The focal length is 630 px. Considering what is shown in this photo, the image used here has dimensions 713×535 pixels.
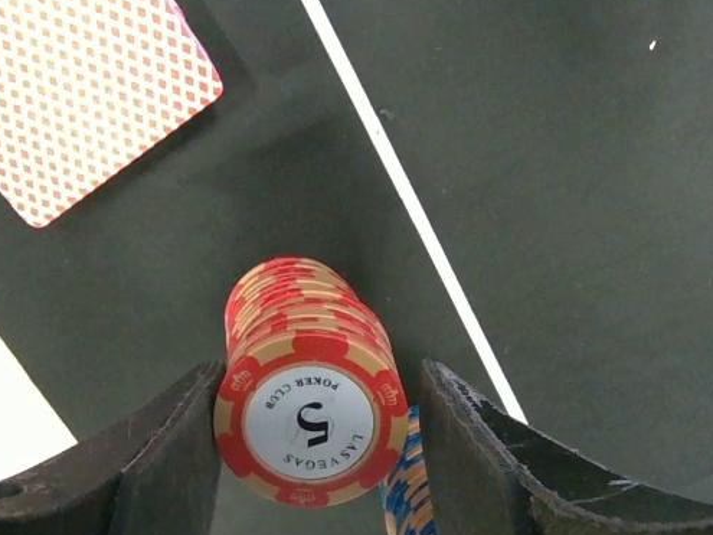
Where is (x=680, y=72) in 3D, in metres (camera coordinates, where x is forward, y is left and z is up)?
(0.176, -0.088, 0.053)

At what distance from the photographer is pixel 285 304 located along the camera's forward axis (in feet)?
0.462

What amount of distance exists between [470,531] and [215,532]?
0.143 metres

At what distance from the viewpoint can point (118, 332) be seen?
18.8 cm

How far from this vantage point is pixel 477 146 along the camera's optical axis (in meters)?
0.179

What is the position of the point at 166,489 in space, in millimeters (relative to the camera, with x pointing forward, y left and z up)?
(87, 27, -32)

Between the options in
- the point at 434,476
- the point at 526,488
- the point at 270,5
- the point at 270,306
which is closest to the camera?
the point at 526,488

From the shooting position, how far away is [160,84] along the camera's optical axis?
0.152m

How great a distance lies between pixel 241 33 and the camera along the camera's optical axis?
0.549 feet

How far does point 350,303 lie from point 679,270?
0.109 meters

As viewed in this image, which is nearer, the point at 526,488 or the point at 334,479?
the point at 526,488

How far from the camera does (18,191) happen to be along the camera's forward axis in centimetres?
15.7

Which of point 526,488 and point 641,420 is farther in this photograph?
point 641,420

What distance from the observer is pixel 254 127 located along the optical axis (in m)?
0.174

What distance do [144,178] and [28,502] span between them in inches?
4.88

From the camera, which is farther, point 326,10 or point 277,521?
point 277,521

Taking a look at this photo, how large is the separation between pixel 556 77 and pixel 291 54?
0.237 ft

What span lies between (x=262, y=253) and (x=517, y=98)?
0.273 feet

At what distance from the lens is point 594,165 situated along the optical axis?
0.182 m

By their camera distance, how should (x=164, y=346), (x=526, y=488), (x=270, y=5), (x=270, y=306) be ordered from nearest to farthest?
(x=526, y=488)
(x=270, y=306)
(x=270, y=5)
(x=164, y=346)

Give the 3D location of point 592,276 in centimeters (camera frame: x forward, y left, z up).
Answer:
(19.1, -7.0, -0.3)

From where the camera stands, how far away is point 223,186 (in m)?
0.178

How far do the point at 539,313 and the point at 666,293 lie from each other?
0.127ft
